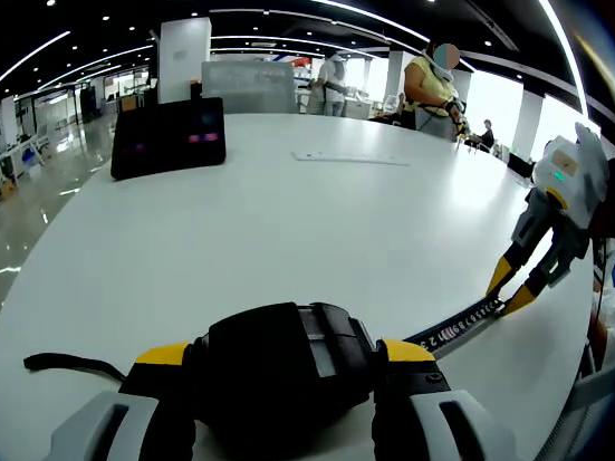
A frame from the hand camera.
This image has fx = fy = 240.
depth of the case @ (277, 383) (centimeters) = 6.4
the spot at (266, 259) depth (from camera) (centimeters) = 23.3
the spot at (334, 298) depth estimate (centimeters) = 20.4
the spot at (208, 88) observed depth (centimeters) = 87.1
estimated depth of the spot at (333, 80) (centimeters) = 239.3
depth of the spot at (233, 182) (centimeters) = 35.9
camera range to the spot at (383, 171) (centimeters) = 48.8
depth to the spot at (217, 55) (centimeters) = 483.7
